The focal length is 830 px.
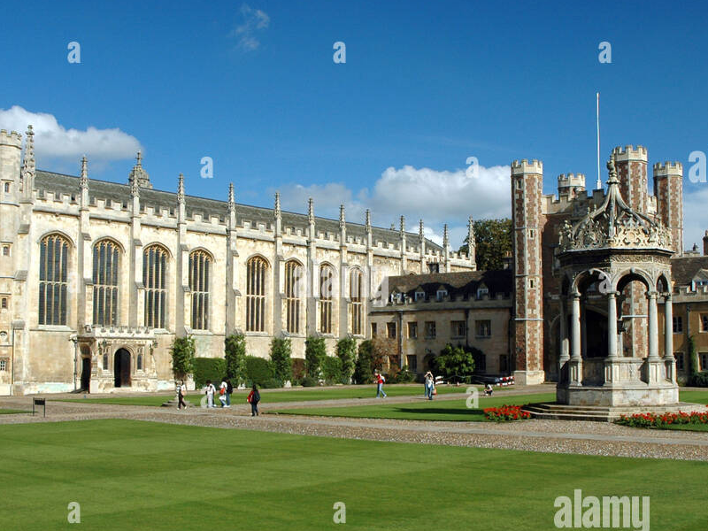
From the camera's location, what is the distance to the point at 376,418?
92.1 ft

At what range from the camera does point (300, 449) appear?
1944cm

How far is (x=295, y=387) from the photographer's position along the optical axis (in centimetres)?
6247

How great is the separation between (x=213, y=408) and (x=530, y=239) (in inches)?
1258

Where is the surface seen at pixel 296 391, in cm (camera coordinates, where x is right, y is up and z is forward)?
(-364, -804, 5248)

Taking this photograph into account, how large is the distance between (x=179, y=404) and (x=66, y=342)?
797 inches

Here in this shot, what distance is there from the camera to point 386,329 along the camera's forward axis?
2784 inches

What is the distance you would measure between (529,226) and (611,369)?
111ft

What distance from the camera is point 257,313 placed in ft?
214

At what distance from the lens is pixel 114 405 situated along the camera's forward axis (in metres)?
37.1

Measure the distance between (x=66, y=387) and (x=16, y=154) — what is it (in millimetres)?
14783

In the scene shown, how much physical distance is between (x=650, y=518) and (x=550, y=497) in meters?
1.86

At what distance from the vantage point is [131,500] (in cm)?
1269

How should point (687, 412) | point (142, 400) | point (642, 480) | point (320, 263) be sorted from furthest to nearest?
point (320, 263) → point (142, 400) → point (687, 412) → point (642, 480)

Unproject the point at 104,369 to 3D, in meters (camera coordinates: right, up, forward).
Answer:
(-15.94, -6.65, 52.57)

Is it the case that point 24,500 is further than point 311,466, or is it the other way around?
point 311,466

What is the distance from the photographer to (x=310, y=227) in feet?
228

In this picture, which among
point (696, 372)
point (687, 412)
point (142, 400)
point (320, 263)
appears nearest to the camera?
point (687, 412)

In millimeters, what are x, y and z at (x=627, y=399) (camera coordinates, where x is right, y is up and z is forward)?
(9097, -4475, 27604)

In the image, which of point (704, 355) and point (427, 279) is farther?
point (427, 279)

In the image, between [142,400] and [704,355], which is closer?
[142,400]

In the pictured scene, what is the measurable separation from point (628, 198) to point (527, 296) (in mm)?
9715

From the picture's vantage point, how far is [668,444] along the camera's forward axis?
19.4 meters
